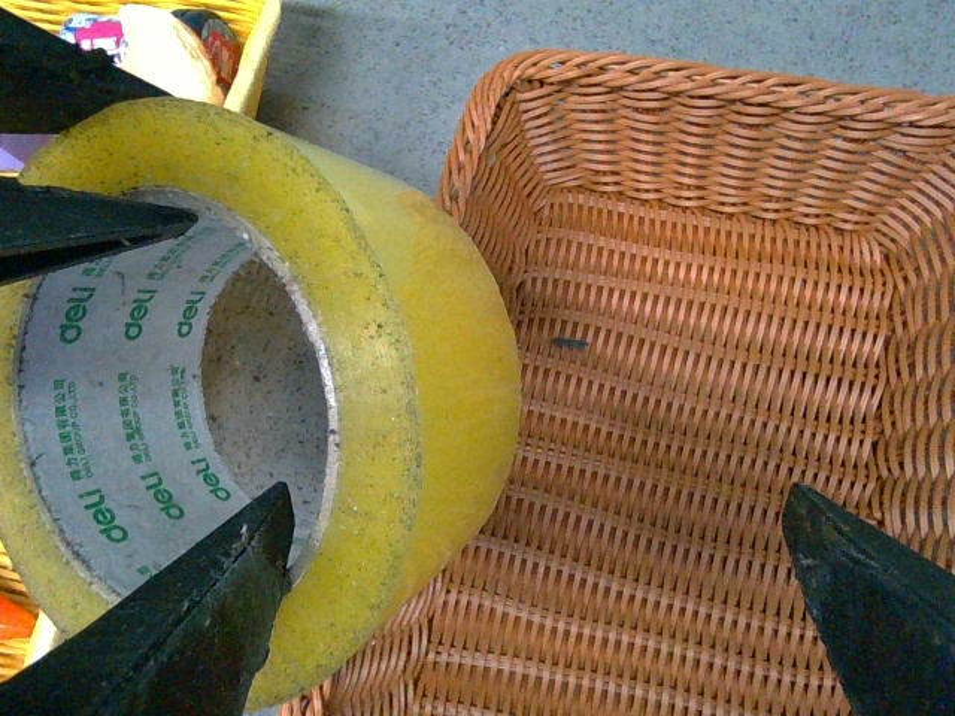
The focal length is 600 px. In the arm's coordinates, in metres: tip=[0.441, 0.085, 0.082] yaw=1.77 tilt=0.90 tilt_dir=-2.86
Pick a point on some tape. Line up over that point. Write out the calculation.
Tape: pixel (317, 342)
Spot straight below the gripper: (531, 555)
Gap right in the picture: about -0.032 m
Gap up in the picture: about 0.022 m
Picture right, in the arm's axes = (cos(yaw), sin(yaw)) = (cos(1.77), sin(1.77)) = (-0.198, 0.980)
Picture up, in the arm's axes = (-sin(yaw), cos(yaw)) = (-0.980, -0.198)
Move = gap right * picture right + gap up * picture up = -0.032 * (-0.198, 0.980) + 0.022 * (-0.980, -0.198) = (-0.015, -0.036) m
Goal = tip + move = (0.441, 0.085) + (-0.015, -0.036) = (0.426, 0.049) m
Length of the move = sqrt((-0.015)^2 + (-0.036)^2) = 0.039 m
Lined up already (within 0.02 m)? 0.039 >= 0.02, so no
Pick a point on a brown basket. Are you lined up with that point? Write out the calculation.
Brown basket: pixel (718, 246)
Spot straight below the gripper: (531, 555)
Gap right in the picture: about 0.091 m
Gap up in the picture: about 0.142 m
Picture right, in the arm's axes = (cos(yaw), sin(yaw)) = (cos(1.77), sin(1.77)) = (-0.198, 0.980)
Picture up, in the arm's axes = (-sin(yaw), cos(yaw)) = (-0.980, -0.198)
Move = gap right * picture right + gap up * picture up = 0.091 * (-0.198, 0.980) + 0.142 * (-0.980, -0.198) = (-0.157, 0.061) m
Goal = tip + move = (0.441, 0.085) + (-0.157, 0.061) = (0.284, 0.146) m
Length of the move = sqrt((-0.157)^2 + 0.061^2) = 0.168 m
Lined up (within 0.02 m)? 0.168 >= 0.02, so no
